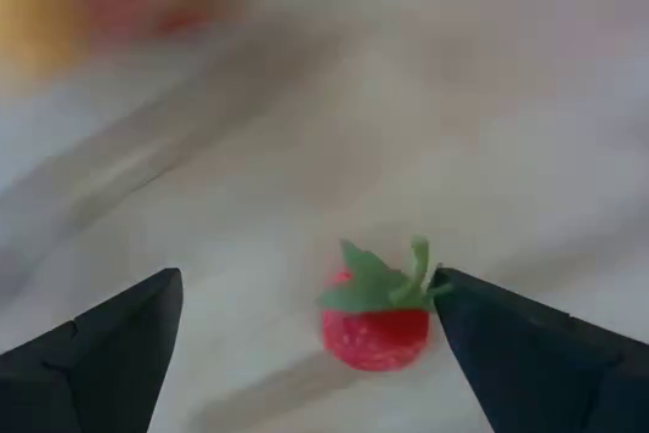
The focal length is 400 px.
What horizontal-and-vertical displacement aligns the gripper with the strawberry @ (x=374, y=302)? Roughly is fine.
2 cm right, 1 cm down
